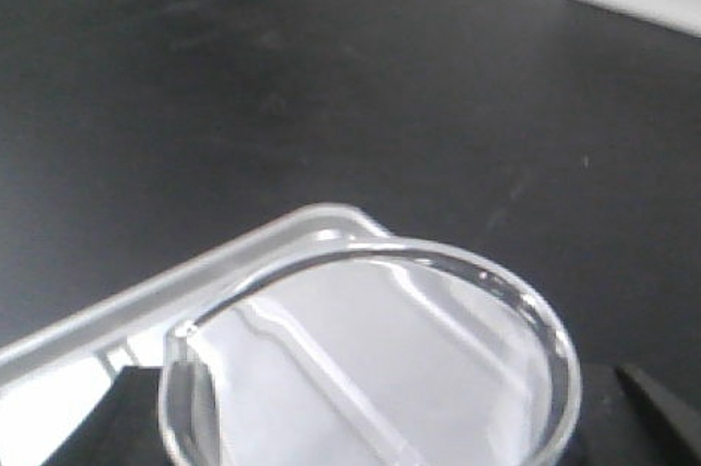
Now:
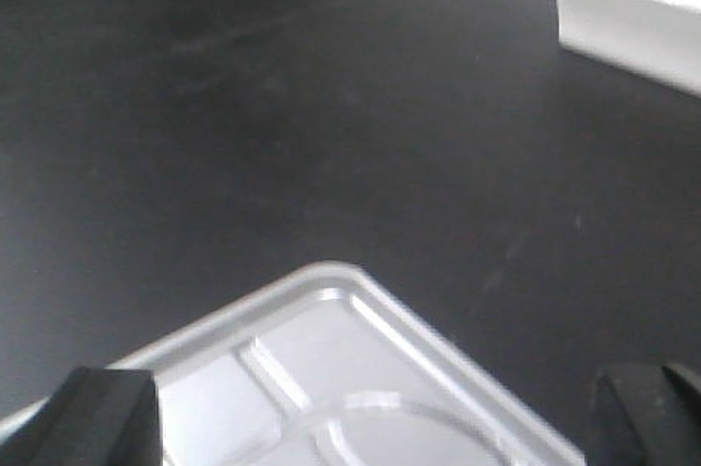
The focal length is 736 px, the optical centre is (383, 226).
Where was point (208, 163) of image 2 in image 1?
[202, 113]
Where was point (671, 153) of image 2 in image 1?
[682, 94]
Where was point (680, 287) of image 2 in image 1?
[693, 222]
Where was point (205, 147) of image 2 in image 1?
[199, 98]
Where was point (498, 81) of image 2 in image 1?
[501, 31]
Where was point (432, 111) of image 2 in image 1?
[433, 60]
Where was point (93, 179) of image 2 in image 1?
[83, 131]
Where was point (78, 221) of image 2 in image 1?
[67, 170]
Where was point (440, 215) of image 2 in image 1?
[441, 158]
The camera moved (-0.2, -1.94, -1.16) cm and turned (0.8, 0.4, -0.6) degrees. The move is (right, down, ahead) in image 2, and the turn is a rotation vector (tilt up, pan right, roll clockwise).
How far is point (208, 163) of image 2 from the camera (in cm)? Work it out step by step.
In image 1: (202, 113)
Lens distortion: small
Without the rotation = (202, 113) rotated by (-0.8, -0.4, 0.6) degrees = (198, 121)
Parallax in y = 121 - 163 = -42 px
Pixels from centre = 121 - 226 = -105 px
Depth = (focal length * move down - pixels from centre * move ahead) / parallax = (736 * (-1.94) - (-105) * (-1.16)) / (-42) = (-1427.84 - 121.8) / (-42) = -1549.64 / (-42) = 36.9 cm
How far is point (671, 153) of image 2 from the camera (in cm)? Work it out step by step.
In image 1: (682, 94)
Lens distortion: small
Without the rotation = (682, 94) rotated by (-0.8, -0.4, 0.6) degrees = (677, 108)
Parallax in y = 108 - 153 = -45 px
Pixels from centre = 108 - 226 = -118 px
Depth = (focal length * move down - pixels from centre * move ahead) / parallax = (736 * (-1.94) - (-118) * (-1.16)) / (-45) = (-1427.84 - 136.88) / (-45) = -1564.72 / (-45) = 34.8 cm
